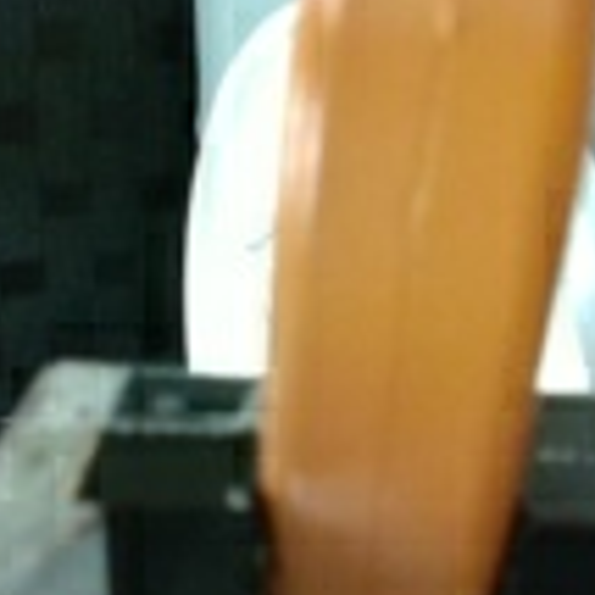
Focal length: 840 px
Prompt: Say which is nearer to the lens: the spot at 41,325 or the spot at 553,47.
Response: The spot at 553,47

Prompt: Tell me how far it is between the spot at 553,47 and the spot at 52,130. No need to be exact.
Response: 65 cm

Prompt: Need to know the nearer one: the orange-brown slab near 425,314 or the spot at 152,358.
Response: The orange-brown slab near 425,314

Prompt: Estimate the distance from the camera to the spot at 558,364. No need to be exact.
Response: 18 cm

